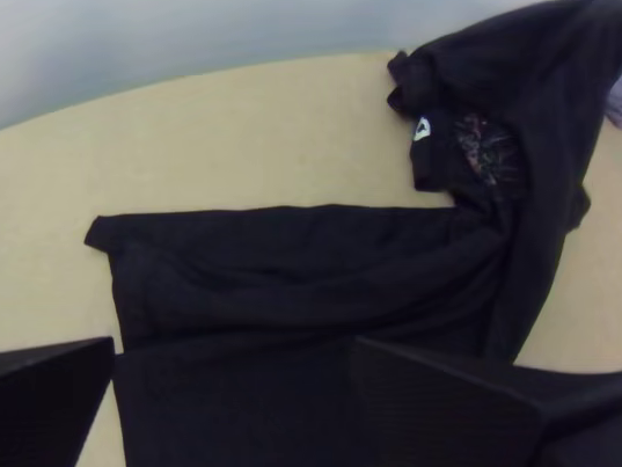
Question: How far is point (491, 214) from me, looking through this camera (centimetres)?
Answer: Roughly 34.1 centimetres from the viewpoint.

Question: Does the gap between the lens and the small white tag exceed 81 centimetres? Yes or no?
Answer: no

Question: Tell me how far into the scene point (125, 338) sits, measured from the camera. In centimetres, please.
Answer: Maybe 28.4 centimetres.

